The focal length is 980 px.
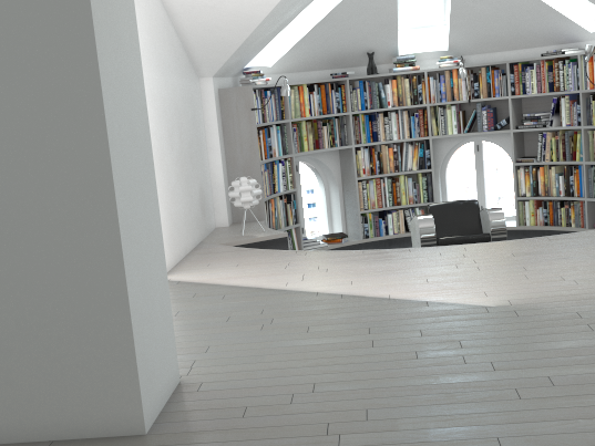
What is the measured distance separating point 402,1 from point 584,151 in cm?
1434

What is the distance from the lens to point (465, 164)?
1388 inches

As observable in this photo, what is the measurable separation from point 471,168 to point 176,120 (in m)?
28.0

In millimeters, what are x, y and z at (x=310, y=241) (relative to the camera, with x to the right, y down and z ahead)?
(150, 218, 11270)

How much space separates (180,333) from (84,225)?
5.99 ft

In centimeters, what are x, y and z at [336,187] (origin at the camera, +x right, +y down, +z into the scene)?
(46, -42, 1176)

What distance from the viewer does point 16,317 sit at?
367cm

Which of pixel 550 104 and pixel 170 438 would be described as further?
pixel 550 104

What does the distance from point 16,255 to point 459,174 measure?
3235 centimetres

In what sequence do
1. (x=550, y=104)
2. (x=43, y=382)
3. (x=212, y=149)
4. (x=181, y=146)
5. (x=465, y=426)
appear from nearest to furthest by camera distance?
(x=465, y=426) < (x=43, y=382) < (x=181, y=146) < (x=212, y=149) < (x=550, y=104)

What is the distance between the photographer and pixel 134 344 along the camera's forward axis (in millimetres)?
3655

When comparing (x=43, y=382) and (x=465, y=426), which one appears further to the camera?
(x=43, y=382)

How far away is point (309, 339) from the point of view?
493 cm

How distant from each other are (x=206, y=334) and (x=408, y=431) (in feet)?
6.49

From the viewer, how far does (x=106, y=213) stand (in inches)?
141

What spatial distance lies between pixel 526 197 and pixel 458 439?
824 centimetres

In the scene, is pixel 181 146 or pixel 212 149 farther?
pixel 212 149

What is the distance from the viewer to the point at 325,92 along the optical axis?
11.2 m

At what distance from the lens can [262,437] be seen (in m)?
3.55

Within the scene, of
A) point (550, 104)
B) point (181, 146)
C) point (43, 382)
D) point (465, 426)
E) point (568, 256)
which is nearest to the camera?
point (465, 426)

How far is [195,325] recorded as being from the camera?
548 cm

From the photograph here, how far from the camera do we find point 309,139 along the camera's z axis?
36.5 feet

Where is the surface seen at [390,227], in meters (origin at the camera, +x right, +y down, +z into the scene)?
(1.10, 0.06, 11.66)
